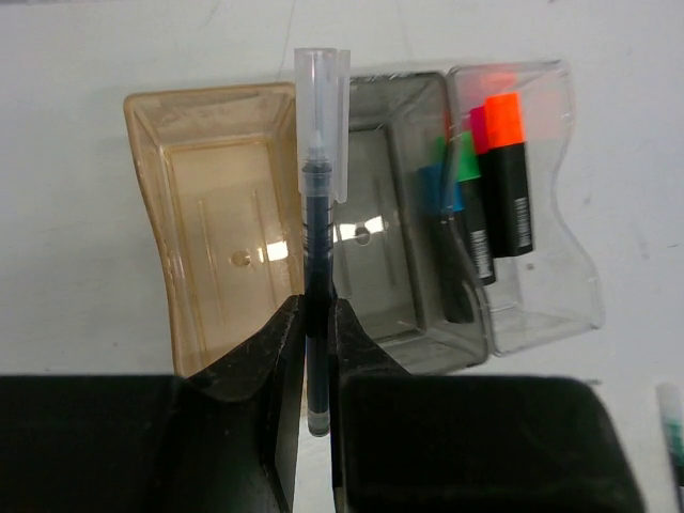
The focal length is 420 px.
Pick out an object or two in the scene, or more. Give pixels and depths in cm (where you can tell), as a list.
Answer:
- amber bin (214, 213): 25.3 cm
- clear bin (577, 289)
- smoky grey bin (386, 267): 28.2 cm
- thin dark pen (319, 202): 13.0 cm

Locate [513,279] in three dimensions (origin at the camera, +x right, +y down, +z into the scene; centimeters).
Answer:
(13.2, 1.4, 30.8)

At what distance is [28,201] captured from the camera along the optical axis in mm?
227

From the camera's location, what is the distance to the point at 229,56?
25.6 centimetres

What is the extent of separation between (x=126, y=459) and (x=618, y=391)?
400mm

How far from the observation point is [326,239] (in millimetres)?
135

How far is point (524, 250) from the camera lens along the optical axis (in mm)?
281

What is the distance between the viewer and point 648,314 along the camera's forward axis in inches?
13.49

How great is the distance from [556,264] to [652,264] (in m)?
0.10

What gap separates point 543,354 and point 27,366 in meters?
0.34

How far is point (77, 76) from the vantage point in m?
0.23

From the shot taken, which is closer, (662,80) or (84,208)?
(84,208)

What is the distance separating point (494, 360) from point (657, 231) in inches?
7.34

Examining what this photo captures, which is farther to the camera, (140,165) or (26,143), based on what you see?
(26,143)

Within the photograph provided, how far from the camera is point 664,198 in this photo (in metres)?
0.35

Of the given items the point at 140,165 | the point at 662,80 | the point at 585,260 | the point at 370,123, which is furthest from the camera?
the point at 662,80

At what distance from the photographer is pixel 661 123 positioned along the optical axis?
1.139 feet

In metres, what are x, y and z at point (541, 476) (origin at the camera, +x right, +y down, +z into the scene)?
(0.015, 0.015, 0.029)
